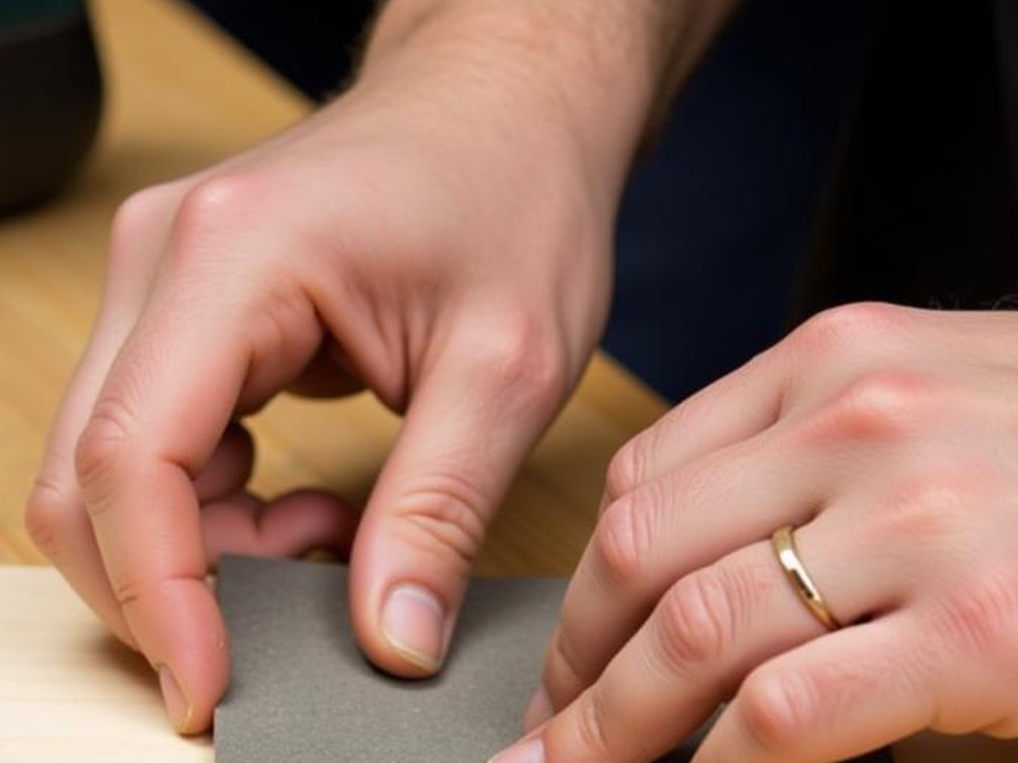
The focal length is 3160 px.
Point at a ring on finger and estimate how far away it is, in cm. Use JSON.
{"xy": [802, 577], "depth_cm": 51.3}
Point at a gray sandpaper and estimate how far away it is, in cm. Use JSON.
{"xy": [448, 731], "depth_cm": 56.0}
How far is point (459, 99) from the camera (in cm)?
62.5
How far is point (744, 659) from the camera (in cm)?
52.0
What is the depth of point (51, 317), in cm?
71.9
